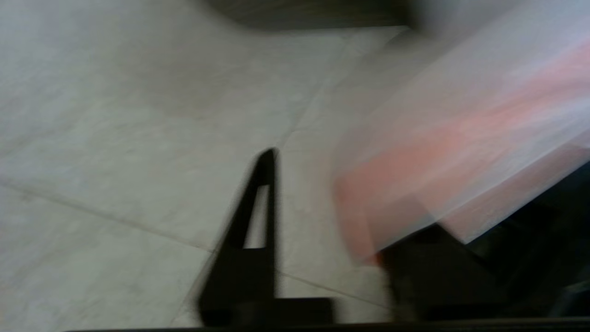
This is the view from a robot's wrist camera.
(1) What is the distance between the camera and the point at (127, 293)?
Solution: The camera sees the point at (127, 293) at a depth of 344 mm.
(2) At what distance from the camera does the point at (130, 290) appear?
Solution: The estimated depth of the point at (130, 290) from the camera is 344 mm.
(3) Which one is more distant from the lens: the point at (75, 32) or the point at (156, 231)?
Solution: Seen from the camera, of the point at (75, 32) and the point at (156, 231) the further one is the point at (156, 231).
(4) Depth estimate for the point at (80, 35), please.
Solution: The distance between the camera and the point at (80, 35) comes out to 257 mm.
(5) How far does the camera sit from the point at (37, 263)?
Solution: The point at (37, 263) has a depth from the camera of 297 mm.
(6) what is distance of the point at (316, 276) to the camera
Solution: The point at (316, 276) sits 454 mm from the camera.
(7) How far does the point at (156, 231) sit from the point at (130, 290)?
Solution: The vector from the point at (130, 290) to the point at (156, 231) has a length of 80 mm.
